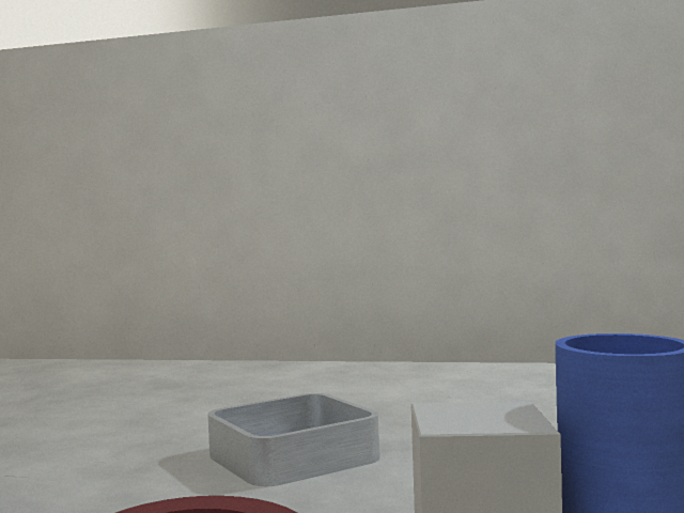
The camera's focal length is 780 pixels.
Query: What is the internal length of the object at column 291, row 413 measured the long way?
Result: 86 mm
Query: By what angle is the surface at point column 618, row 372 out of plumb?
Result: 0°
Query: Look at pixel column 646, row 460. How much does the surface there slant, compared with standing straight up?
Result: 1°
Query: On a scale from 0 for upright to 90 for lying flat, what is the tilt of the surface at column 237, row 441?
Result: 0°
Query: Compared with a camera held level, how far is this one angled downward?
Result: 3°
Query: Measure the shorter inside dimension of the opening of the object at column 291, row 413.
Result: 78 mm
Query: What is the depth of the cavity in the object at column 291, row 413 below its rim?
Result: 25 mm
